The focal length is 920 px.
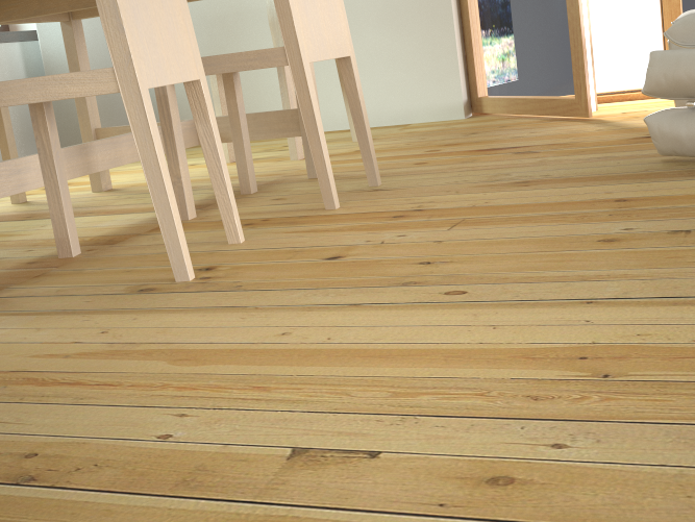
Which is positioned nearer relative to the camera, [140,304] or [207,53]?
[140,304]

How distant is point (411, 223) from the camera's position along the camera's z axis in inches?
83.9

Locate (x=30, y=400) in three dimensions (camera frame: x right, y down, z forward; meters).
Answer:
(-0.44, 0.19, 1.32)

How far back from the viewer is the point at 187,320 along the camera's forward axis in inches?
63.0

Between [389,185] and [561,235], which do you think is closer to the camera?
[561,235]

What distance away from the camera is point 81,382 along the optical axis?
1.36 m

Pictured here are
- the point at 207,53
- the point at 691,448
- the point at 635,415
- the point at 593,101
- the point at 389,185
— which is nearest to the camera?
the point at 691,448

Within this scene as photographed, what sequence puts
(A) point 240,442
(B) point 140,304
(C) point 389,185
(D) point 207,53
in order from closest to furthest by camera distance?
(A) point 240,442 → (B) point 140,304 → (C) point 389,185 → (D) point 207,53

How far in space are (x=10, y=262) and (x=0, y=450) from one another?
128cm

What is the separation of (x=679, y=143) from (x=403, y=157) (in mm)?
1128

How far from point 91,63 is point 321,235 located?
2901 millimetres

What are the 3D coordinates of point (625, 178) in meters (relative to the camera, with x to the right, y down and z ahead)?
(0.71, -0.21, 2.30)

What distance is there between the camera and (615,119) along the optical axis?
3.54 m

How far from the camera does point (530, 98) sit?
3.94 metres

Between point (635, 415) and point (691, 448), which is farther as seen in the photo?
point (635, 415)

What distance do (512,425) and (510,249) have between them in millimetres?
793

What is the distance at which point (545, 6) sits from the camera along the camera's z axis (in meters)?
3.71

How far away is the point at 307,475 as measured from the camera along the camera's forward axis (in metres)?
0.97

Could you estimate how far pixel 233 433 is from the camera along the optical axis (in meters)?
1.10

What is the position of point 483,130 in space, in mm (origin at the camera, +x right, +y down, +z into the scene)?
(563, -537, 3758)

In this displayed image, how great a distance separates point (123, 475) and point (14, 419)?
0.97 feet

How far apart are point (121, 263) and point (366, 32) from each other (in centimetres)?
260

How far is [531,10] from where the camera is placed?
12.5 feet
